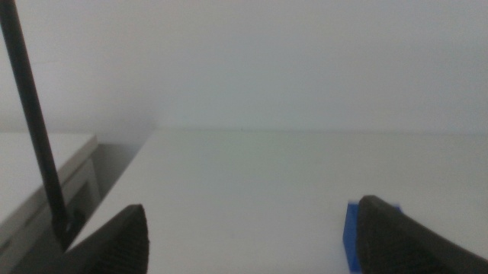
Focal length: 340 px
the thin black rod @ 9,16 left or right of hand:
left
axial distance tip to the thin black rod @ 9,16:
289 mm
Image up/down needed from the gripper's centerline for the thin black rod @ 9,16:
up
